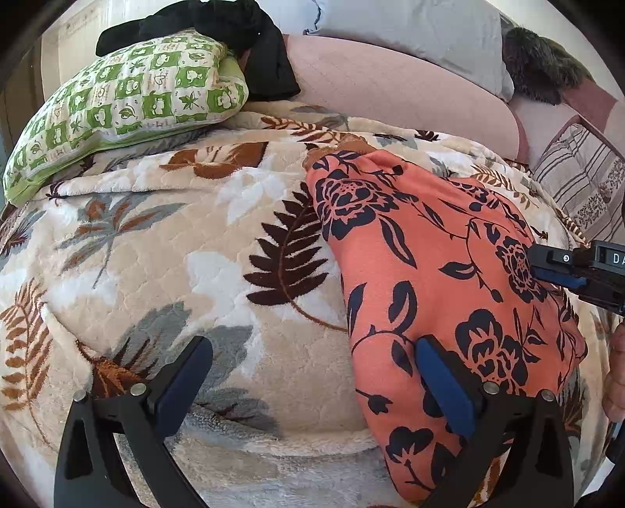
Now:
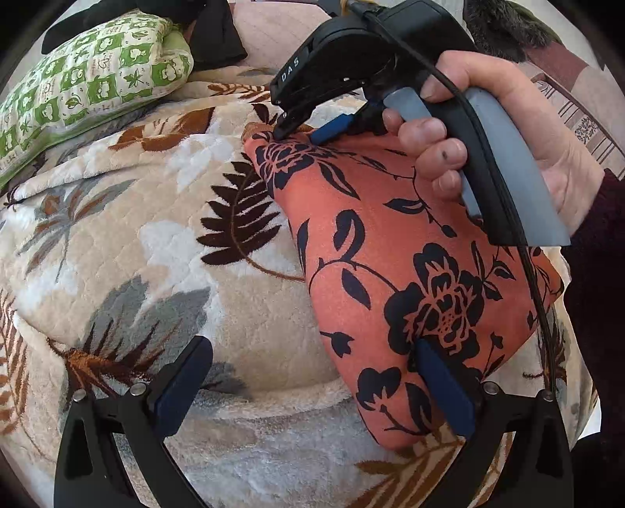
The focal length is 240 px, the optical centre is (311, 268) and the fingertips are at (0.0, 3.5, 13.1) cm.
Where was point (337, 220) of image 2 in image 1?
[394, 291]
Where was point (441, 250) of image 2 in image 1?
[489, 315]
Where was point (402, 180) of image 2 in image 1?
[457, 240]
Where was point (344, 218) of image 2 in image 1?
[400, 290]
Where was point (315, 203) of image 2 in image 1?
[373, 269]
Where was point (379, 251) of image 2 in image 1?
[428, 323]
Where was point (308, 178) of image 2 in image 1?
[368, 238]
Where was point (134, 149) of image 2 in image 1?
[185, 172]
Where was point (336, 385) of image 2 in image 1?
[364, 435]
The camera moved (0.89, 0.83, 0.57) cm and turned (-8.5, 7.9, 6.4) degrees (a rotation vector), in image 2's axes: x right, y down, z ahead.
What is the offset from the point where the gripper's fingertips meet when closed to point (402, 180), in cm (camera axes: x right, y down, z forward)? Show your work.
In image 1: (457, 240)
Lens distortion: too large to triangulate
Depth ≈ 15.0 cm
Right of the camera ≈ 6.3 cm
Down from the camera ≈ -6.1 cm
From the fingertips = (right, down, depth) - fingertips = (6.3, -6.1, 15.0) - (0.0, 3.5, 13.1) = (6.3, -9.6, 1.9) cm
Is that point where the fingertips would close? no
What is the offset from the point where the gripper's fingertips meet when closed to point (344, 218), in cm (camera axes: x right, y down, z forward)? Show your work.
In image 1: (400, 290)
Lens distortion: too large to triangulate
Depth ≈ 11.6 cm
Right of the camera = (x - centre x) × depth / focal length = (344 - 311) × 11.6 / 240 = 1.6 cm
Down from the camera = (y - centre y) × depth / focal length = (218 - 268) × 11.6 / 240 = -2.4 cm
From the fingertips = (right, down, depth) - fingertips = (1.6, -2.4, 11.6) - (0.0, 3.5, 13.1) = (1.6, -5.9, -1.5) cm
Is that point where the fingertips would close? no
